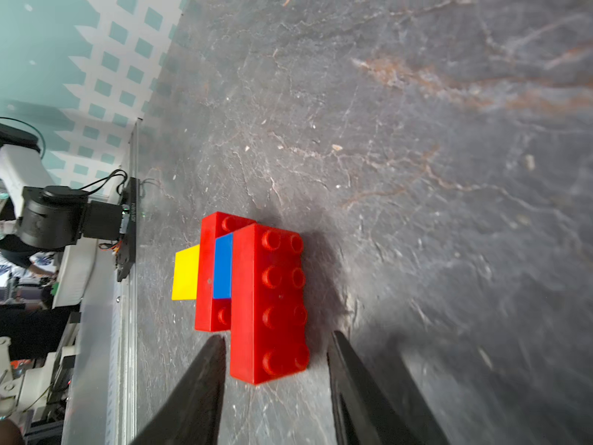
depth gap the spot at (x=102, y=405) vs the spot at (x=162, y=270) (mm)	78
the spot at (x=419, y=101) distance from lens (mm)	106
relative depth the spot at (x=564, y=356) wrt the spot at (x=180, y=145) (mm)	-243
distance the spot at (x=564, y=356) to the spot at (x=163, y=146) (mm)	432
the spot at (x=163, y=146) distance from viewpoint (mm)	370
